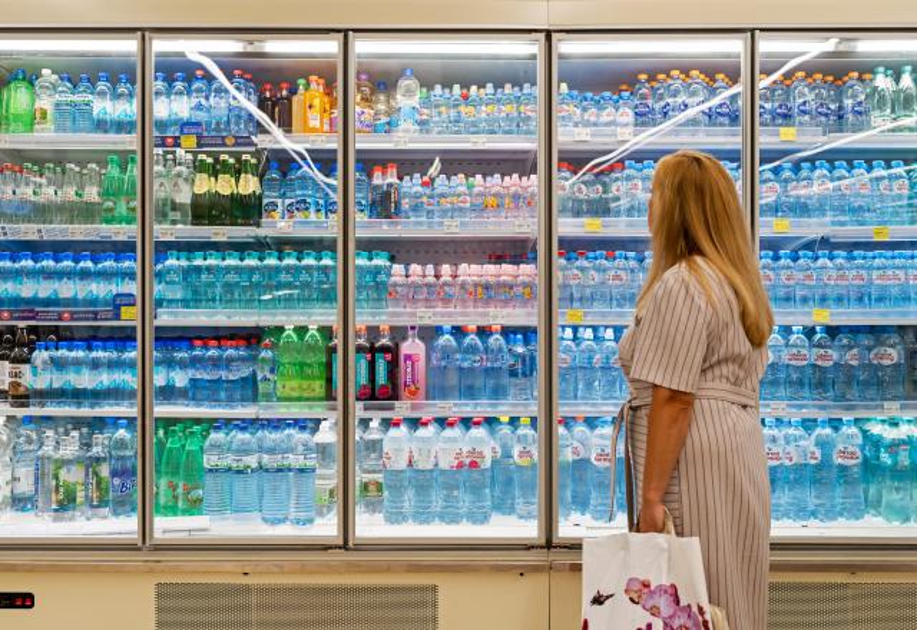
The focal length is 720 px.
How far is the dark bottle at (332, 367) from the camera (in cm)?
303.7
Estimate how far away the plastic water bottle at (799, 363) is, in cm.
314.3
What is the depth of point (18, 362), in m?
3.016
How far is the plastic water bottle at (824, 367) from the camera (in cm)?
312.9
